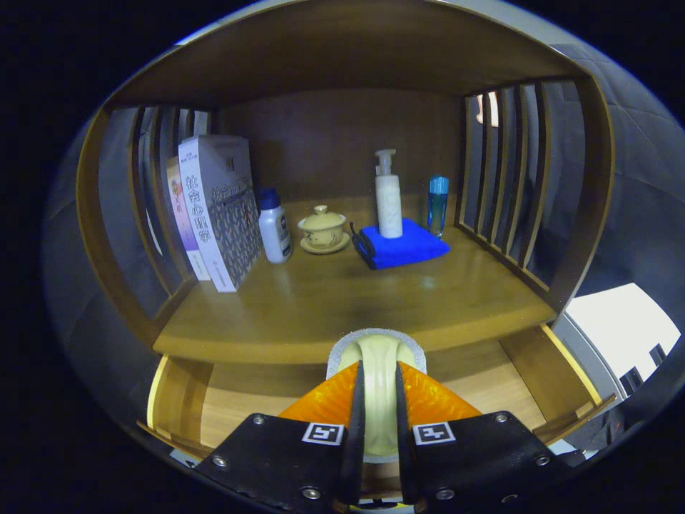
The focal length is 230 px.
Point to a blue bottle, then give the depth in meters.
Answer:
(437,203), 0.371 meters

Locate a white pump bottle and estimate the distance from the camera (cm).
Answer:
(387, 196), 37.6 cm

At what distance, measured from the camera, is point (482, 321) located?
0.21 meters

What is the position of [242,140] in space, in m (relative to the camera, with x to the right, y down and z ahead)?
(-0.180, -0.227, 0.326)

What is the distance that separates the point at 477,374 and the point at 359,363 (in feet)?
0.80

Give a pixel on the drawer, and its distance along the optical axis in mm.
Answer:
[536, 371], 186 mm

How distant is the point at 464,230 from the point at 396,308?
0.30m

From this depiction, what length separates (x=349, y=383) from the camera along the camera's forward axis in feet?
0.35

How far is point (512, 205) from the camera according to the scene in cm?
27.7

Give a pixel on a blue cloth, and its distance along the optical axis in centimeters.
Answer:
(408,248), 34.7 centimeters

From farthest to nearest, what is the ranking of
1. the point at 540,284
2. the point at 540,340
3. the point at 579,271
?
1. the point at 540,284
2. the point at 540,340
3. the point at 579,271

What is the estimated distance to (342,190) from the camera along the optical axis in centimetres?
44.9

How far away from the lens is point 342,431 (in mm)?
58

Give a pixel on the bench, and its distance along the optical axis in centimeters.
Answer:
(344,307), 26.5 centimeters

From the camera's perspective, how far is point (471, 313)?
0.746ft

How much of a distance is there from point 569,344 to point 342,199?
60.4 centimetres

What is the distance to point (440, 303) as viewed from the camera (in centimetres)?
25.2

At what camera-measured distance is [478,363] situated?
0.27 m

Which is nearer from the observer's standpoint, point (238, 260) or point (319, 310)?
point (319, 310)

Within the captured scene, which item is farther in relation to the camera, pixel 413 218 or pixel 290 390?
pixel 413 218

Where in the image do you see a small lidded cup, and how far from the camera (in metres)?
(323, 227), 0.358 metres

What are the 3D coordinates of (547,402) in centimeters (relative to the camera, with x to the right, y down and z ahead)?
(24.8, 21.3, 14.5)

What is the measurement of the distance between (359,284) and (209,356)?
21.6 centimetres
